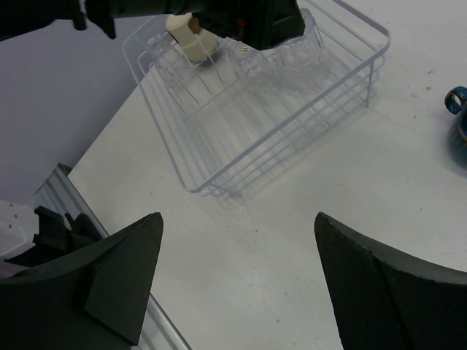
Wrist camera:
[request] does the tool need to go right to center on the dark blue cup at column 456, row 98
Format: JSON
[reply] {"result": true}
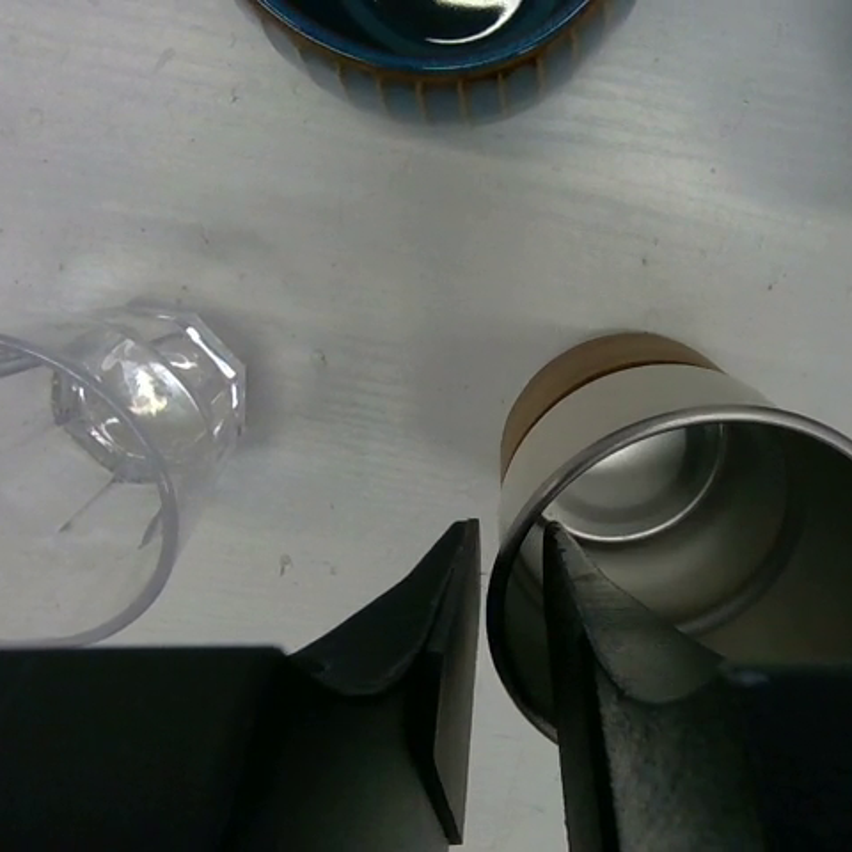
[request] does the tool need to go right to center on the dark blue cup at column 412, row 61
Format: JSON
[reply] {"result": false}
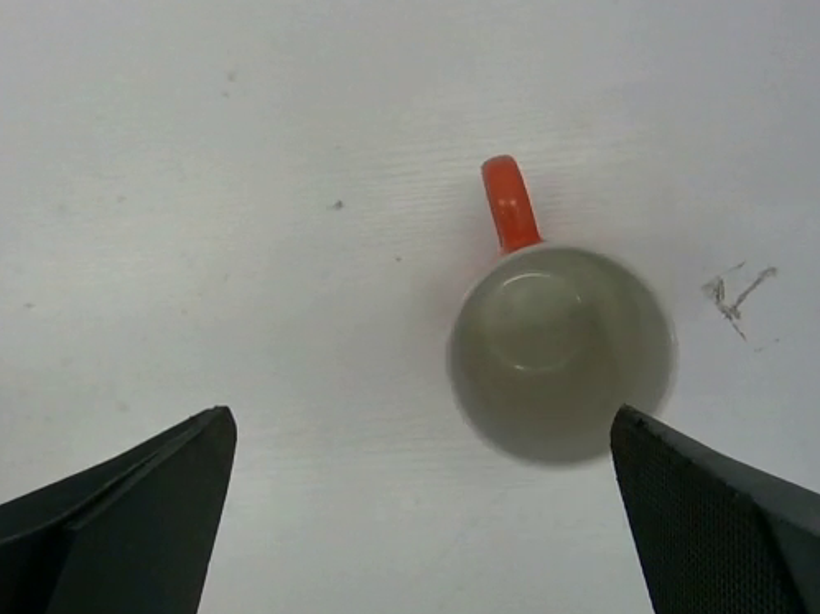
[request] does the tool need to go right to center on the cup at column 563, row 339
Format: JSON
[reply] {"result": true}
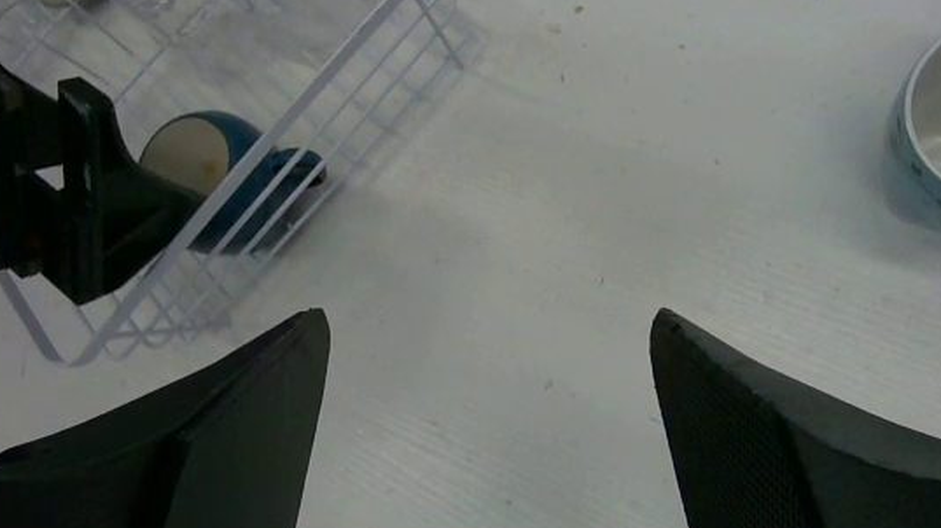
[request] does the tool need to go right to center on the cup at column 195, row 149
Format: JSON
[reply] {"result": false}
